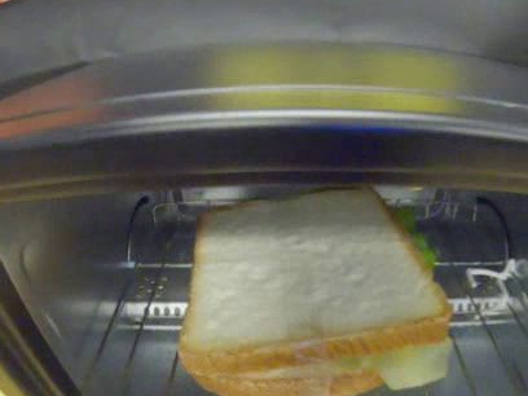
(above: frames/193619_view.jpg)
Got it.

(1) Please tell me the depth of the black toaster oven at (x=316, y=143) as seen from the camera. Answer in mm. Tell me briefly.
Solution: The depth is 84 millimeters.
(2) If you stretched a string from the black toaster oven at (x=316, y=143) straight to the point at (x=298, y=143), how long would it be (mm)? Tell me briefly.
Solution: About 4 millimeters.
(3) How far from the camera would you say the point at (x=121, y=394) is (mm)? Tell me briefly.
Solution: About 182 millimeters from the camera.
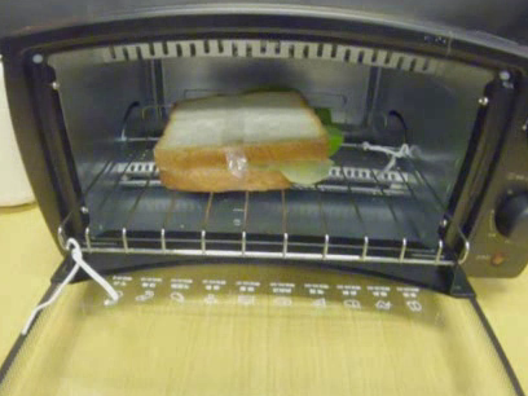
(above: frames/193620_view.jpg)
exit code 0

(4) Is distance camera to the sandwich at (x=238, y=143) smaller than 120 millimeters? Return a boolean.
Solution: false
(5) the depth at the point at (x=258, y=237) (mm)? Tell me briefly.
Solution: About 261 millimeters.
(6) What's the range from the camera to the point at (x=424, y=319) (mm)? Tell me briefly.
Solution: I'd estimate 250 millimeters.
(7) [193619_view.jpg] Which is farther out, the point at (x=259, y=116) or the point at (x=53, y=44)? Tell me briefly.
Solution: The point at (x=53, y=44) is further away.
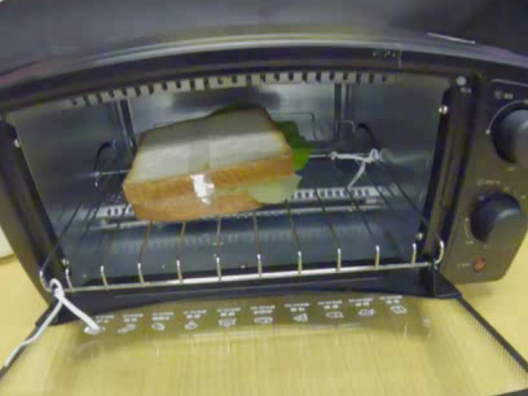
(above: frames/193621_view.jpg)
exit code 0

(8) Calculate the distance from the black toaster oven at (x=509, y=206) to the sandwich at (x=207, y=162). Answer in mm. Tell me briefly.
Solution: Around 179 millimeters.
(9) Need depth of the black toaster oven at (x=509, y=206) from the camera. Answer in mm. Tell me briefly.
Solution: Somewhere near 227 millimeters.
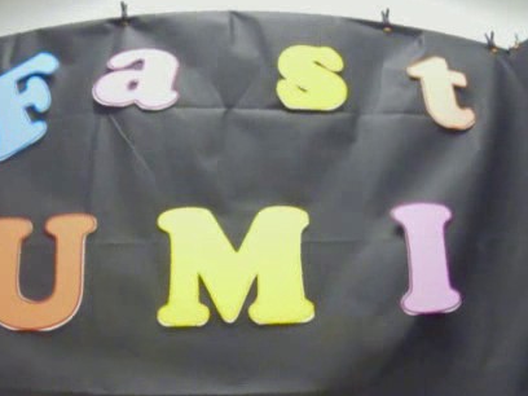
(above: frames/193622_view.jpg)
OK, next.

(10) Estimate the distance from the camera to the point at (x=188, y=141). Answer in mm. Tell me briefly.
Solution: Close to 1074 millimeters.
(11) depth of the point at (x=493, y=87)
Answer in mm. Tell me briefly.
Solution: It's 1233 millimeters away.
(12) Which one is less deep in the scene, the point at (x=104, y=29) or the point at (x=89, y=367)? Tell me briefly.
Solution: Closer: the point at (x=89, y=367)
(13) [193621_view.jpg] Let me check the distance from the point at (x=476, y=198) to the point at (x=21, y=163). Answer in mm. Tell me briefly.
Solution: They're about 261 millimeters apart.
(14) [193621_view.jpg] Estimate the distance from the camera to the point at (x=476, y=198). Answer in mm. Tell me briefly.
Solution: About 232 millimeters.
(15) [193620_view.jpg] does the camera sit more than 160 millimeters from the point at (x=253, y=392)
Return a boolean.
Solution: true
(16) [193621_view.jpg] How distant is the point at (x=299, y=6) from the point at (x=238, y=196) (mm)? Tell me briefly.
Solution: Around 507 millimeters, point to point.
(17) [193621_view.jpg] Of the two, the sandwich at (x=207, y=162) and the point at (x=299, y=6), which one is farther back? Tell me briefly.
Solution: The point at (x=299, y=6) is the farther one.
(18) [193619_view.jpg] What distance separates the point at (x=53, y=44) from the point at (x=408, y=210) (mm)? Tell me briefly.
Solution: Just about 494 millimeters.
